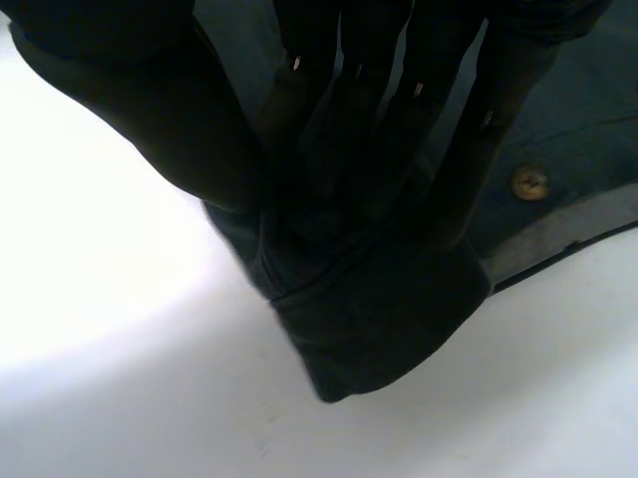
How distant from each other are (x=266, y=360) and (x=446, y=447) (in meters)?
0.096

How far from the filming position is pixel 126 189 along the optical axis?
9.10 inches

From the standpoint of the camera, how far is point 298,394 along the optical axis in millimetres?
197

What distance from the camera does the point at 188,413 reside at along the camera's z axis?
196 millimetres

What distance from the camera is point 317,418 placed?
7.59 inches

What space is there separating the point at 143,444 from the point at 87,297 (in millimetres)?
83

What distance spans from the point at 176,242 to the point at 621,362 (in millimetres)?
239

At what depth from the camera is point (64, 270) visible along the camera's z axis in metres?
0.217

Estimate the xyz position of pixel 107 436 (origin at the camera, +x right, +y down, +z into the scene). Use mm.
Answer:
(-104, 101, 194)

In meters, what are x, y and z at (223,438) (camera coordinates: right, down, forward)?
(-0.045, 0.100, 0.193)

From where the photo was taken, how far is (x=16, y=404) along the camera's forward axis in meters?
0.197

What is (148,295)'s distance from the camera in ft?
0.701

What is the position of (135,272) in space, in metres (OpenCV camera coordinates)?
(-0.100, 0.020, 0.217)

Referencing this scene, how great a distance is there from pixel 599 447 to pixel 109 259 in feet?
0.868

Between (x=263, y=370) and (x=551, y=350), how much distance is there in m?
0.145

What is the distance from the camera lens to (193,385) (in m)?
0.200

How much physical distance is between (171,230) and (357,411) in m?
0.140

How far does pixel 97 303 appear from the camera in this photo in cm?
21.2
